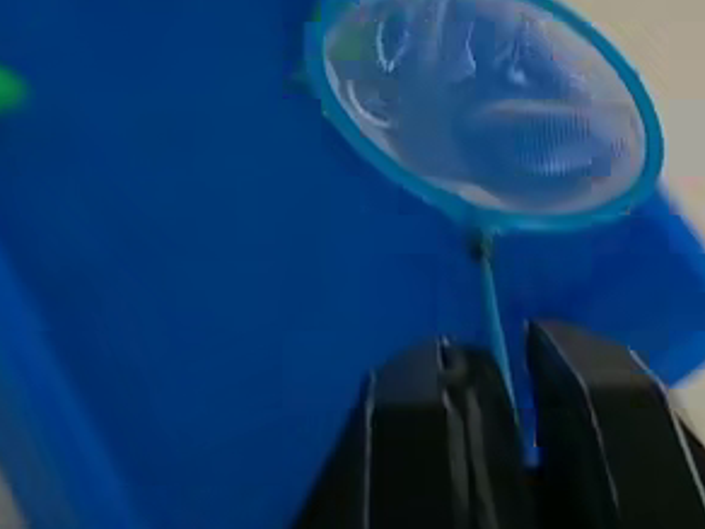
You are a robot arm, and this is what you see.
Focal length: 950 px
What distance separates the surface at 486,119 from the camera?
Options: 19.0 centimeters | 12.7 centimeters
19.0 centimeters
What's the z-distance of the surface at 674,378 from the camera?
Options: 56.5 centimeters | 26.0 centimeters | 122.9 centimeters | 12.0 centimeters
26.0 centimeters
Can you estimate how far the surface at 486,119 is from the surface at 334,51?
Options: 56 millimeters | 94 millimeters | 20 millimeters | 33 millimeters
33 millimeters
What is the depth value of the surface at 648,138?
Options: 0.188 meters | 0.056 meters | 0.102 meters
0.188 meters
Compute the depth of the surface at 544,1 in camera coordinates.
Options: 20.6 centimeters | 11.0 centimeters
20.6 centimeters
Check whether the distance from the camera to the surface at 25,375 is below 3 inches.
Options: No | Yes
No
